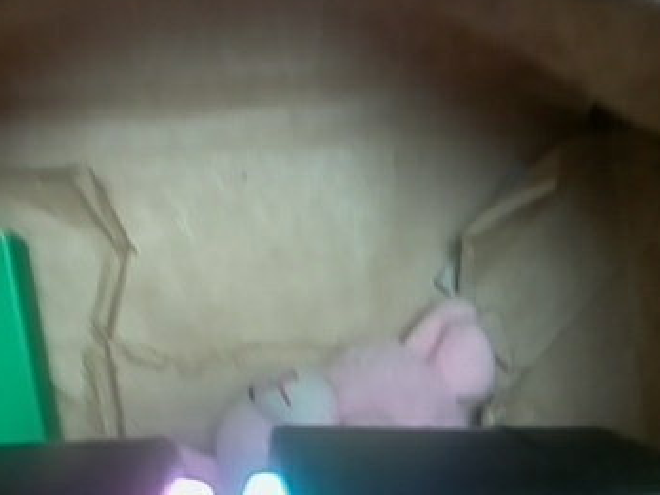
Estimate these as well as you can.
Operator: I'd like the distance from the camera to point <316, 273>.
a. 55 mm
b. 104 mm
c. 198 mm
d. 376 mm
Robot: c
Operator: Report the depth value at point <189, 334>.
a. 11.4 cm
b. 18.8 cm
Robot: b
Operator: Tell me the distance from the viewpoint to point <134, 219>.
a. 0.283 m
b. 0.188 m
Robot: b
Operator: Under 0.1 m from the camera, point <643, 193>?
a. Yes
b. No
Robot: b
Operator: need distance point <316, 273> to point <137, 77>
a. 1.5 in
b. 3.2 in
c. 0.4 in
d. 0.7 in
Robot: b
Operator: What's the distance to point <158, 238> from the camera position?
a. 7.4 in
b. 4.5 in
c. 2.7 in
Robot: a
